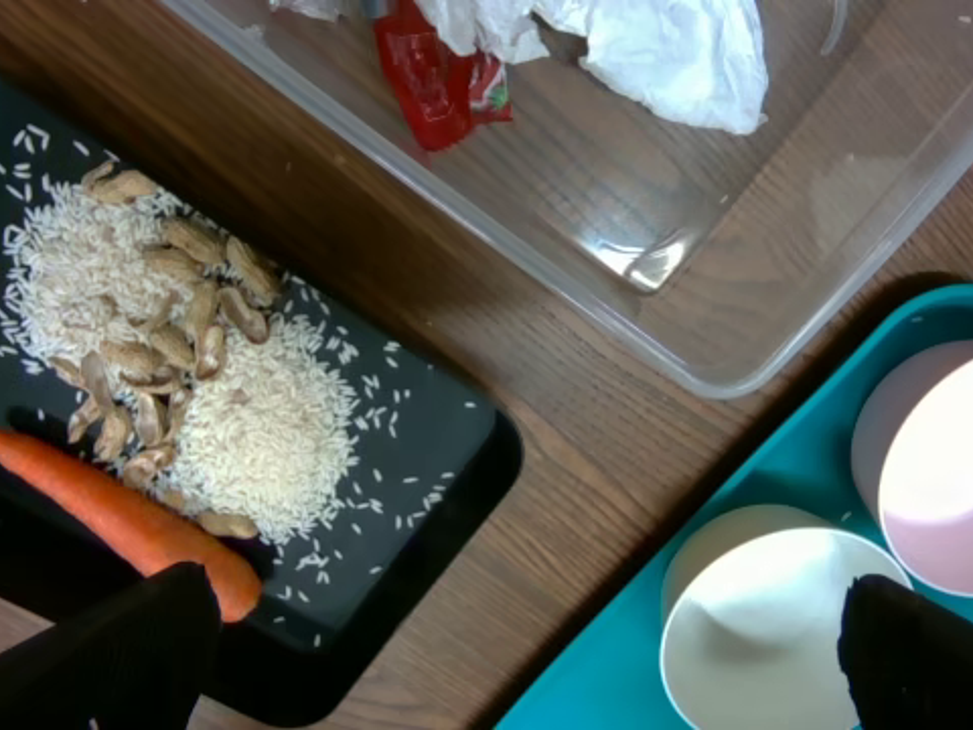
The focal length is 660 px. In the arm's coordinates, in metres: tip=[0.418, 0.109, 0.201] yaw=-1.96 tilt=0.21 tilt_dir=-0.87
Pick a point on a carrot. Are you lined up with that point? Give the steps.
Carrot: at (153, 538)
Going straight down, the gripper lands at: (485, 316)
Gap right in the image ≈ -0.147 m
Gap up in the image ≈ -0.094 m
Image right, in the arm's axes = (cos(yaw), sin(yaw)) = (cos(-1.96), sin(-1.96)) = (-0.379, -0.925)
Image up, in the arm's axes = (-sin(yaw), cos(yaw)) = (0.925, -0.379)
Move = gap right * image right + gap up * image up = -0.147 * (-0.379, -0.925) + (-0.094) * (0.925, -0.379) = (-0.031, 0.172) m
New position = tip + move = (0.418, 0.109) + (-0.031, 0.172) = (0.387, 0.281) m
Length of the move = sqrt((-0.031)^2 + 0.172^2) = 0.175 m
Lined up (within 0.02 m)? 0.175 >= 0.02, so no
